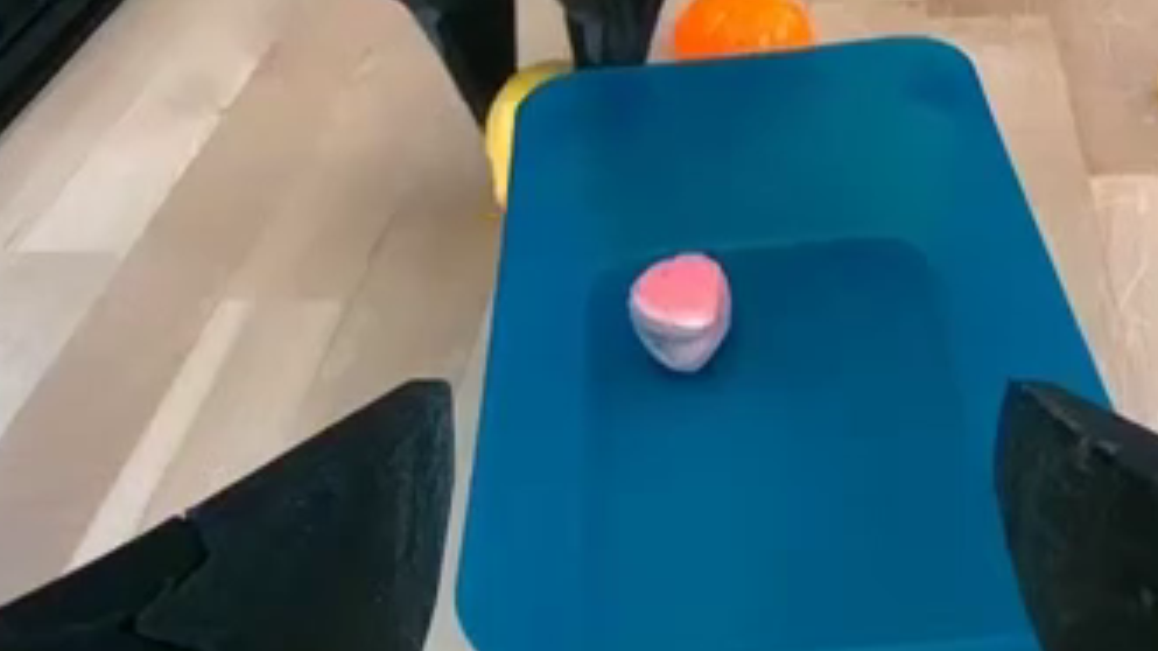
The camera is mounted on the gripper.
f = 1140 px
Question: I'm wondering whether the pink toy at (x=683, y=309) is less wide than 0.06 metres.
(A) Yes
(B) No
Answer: (A)

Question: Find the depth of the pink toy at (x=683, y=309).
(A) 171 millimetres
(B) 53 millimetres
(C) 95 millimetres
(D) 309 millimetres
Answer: (D)

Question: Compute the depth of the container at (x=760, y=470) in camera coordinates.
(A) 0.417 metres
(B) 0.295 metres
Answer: (B)

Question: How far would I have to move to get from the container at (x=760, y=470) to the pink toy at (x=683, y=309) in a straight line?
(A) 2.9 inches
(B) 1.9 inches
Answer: (B)

